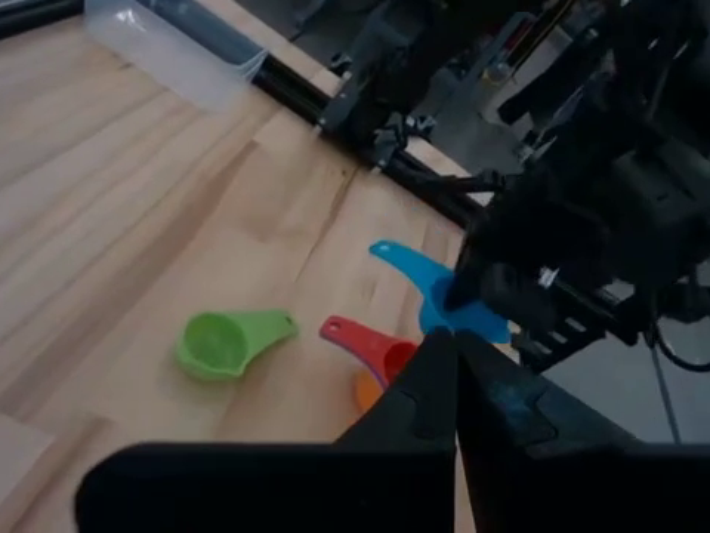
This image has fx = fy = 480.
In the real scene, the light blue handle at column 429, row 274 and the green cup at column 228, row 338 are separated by 0.189m, point to point.
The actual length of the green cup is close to 0.084m.
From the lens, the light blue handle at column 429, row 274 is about 0.411m away.
